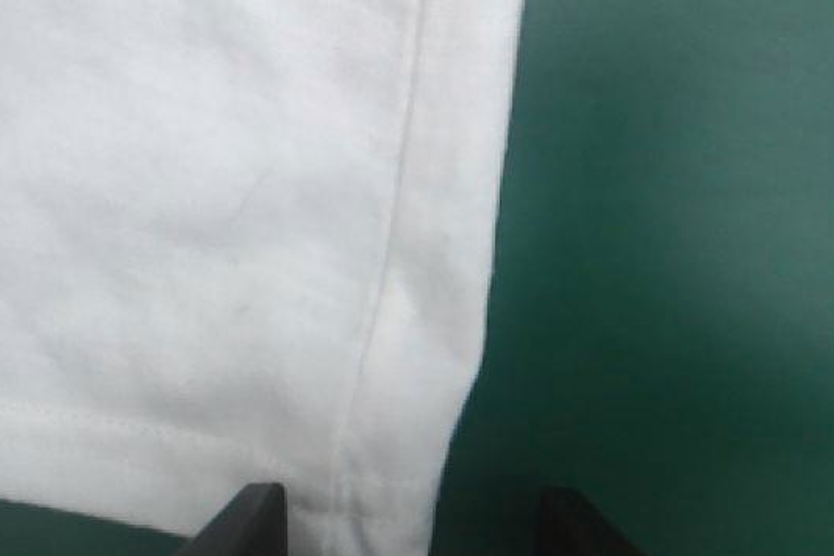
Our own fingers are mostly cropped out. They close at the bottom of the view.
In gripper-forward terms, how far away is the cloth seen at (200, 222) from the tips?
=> about 16 mm
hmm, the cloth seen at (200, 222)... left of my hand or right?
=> left
